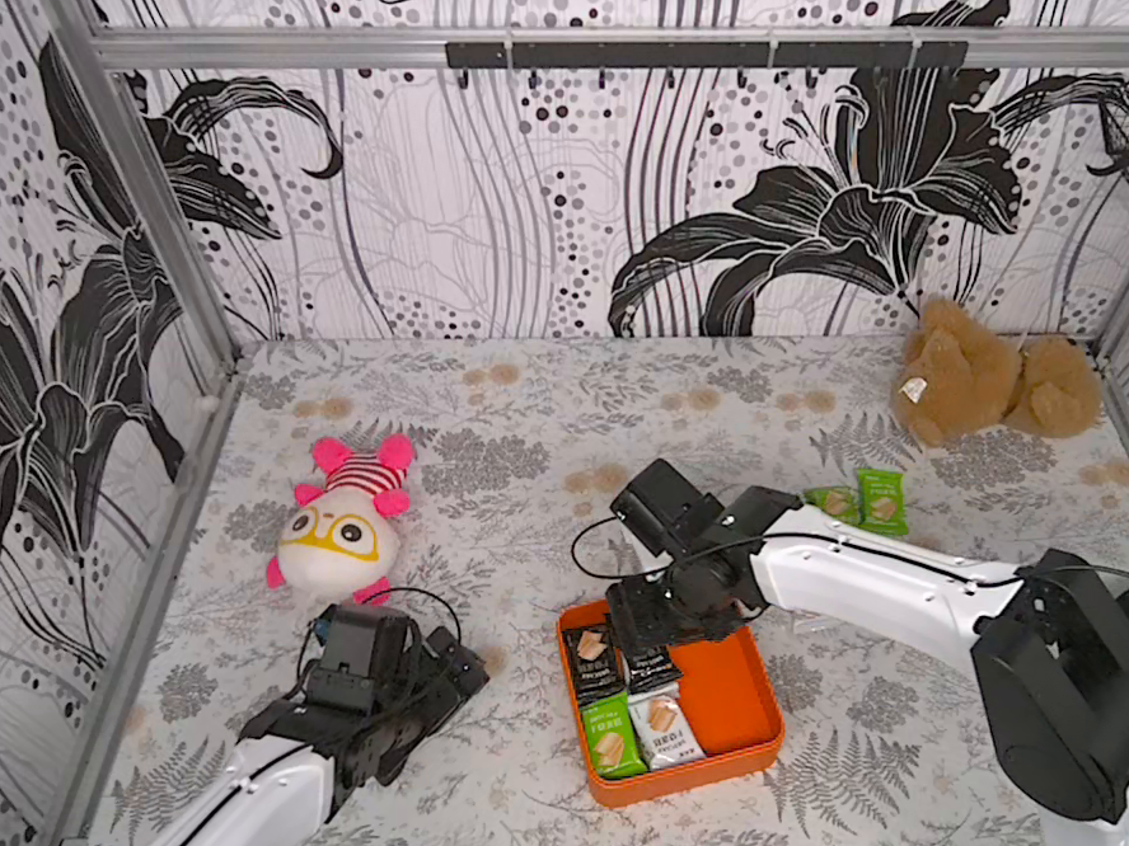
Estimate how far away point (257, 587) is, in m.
1.013
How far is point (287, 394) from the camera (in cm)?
119.0
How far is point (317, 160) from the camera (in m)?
1.059
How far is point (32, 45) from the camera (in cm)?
87.1
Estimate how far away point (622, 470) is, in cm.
110.6
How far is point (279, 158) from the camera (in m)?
1.056
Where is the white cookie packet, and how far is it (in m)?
(669, 738), 0.870 m
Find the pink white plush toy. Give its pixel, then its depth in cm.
(340, 536), 96.1 cm
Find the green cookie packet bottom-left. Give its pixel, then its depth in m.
(614, 738), 0.868 m
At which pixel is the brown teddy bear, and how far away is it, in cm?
(961, 381), 106.9 cm
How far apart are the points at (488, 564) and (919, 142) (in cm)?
68.4
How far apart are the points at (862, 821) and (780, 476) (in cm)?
39.6
